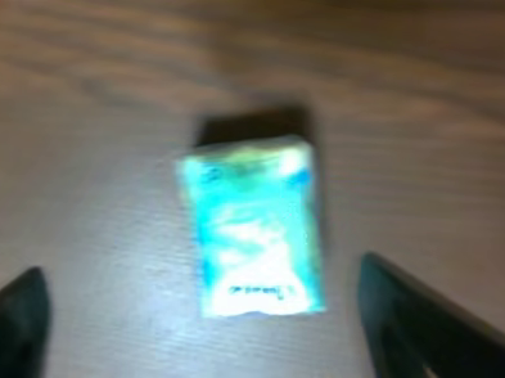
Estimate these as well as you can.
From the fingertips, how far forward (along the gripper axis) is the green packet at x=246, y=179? About 7.5 cm, forward only.
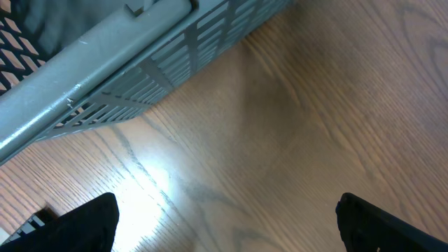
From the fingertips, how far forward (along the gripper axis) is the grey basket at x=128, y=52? About 1.5 cm, forward only.
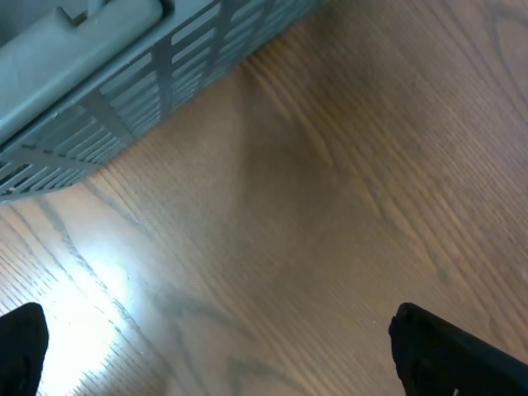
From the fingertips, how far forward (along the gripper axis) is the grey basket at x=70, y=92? About 5.4 cm, forward only.
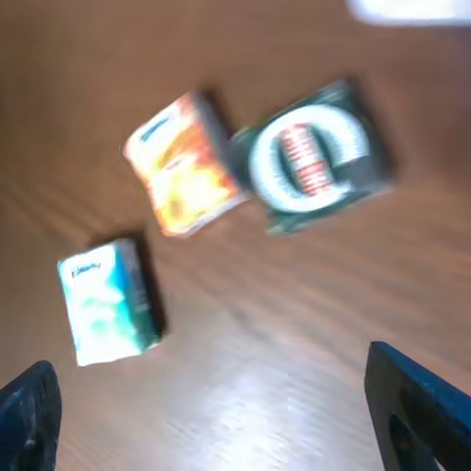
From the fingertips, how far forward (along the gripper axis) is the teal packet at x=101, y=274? About 17.0 cm, forward only.
